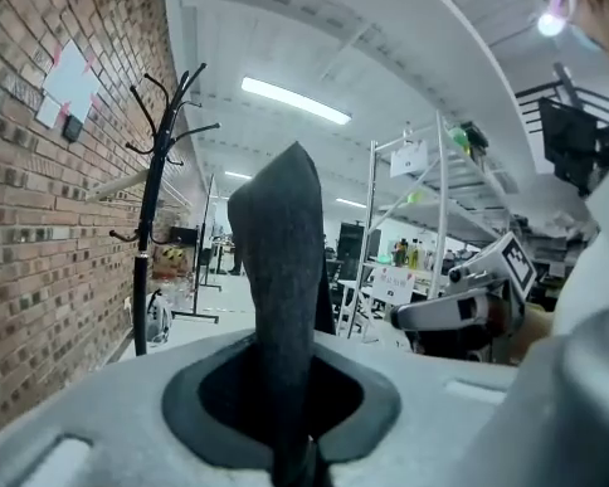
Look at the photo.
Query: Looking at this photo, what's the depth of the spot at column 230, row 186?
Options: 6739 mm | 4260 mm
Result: 4260 mm
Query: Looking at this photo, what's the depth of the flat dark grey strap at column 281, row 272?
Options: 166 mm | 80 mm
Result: 80 mm
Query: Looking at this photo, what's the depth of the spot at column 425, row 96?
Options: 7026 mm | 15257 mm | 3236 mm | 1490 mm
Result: 1490 mm
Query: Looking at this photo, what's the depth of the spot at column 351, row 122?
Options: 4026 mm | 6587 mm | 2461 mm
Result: 2461 mm
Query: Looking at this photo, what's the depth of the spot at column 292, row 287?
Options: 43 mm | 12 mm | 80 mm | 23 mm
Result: 80 mm
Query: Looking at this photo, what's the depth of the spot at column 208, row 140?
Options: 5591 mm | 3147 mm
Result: 3147 mm
